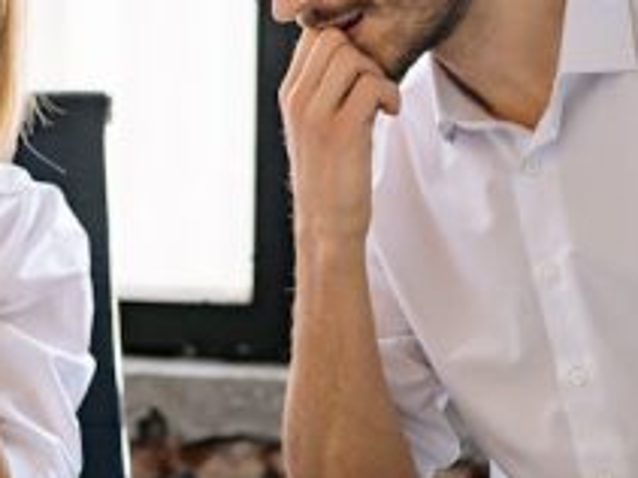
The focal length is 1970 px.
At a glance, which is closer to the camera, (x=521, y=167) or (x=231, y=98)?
(x=521, y=167)

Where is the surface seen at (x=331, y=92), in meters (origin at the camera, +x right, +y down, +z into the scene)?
(0.01, -0.13, 1.72)

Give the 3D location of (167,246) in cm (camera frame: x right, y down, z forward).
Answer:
(-19, 1, 253)

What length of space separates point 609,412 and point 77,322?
482 millimetres

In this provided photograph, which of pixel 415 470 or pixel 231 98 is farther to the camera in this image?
pixel 231 98

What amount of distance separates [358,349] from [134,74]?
0.87 m

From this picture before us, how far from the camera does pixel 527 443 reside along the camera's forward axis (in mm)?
1719

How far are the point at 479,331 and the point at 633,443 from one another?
0.16 meters

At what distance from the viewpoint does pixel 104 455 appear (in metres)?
1.87

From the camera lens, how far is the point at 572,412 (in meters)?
1.69

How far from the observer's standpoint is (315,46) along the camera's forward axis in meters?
1.74

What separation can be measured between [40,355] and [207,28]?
854mm

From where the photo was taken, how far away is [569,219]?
1.70m

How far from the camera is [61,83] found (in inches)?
98.4

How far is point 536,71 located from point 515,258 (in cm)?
16

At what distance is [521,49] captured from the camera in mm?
1740

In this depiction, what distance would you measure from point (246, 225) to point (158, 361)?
205mm

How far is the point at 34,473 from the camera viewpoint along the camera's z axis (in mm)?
1673

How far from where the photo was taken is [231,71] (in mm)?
2497

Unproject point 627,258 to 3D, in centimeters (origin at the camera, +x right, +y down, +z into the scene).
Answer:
(26, 2, 170)
